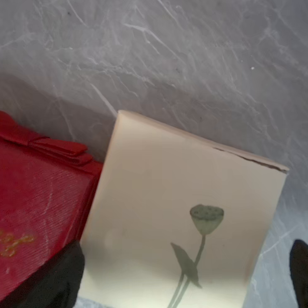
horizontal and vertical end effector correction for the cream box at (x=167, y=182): 0.9 centimetres left and 2.3 centimetres up
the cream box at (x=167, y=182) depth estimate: 10.1 centimetres
